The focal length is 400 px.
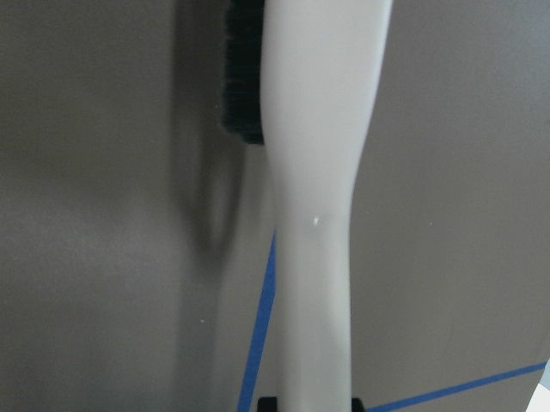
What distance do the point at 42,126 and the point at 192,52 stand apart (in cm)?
7.3

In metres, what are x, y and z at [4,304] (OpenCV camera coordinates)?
(-0.126, 0.046, 0.184)

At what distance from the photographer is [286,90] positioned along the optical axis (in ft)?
0.307

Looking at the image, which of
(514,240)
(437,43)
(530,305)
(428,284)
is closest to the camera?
(437,43)

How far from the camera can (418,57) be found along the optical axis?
0.243 metres

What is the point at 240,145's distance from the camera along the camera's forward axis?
8.27 inches

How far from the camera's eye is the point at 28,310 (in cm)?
19.0

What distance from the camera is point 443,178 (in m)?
0.288

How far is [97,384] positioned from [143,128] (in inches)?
5.67

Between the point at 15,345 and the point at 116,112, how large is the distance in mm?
124

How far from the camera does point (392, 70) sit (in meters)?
0.238

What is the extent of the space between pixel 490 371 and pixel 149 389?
0.354 m

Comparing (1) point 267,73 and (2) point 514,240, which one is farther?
(2) point 514,240

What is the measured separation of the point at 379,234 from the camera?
0.278m

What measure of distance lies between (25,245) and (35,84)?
0.072m

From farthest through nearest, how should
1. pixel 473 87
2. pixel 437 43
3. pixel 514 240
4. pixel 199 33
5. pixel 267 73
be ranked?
pixel 514 240 > pixel 473 87 > pixel 437 43 > pixel 199 33 > pixel 267 73

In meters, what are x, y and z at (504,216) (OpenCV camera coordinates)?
(0.193, 0.010, 0.336)

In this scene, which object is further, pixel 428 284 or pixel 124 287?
pixel 428 284

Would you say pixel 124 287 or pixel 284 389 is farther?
pixel 124 287

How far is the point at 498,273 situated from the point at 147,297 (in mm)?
309

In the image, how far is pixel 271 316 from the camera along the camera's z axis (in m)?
0.258

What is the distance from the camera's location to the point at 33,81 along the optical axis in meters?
0.162

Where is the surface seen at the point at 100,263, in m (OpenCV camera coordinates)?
(-0.088, 0.029, 0.198)
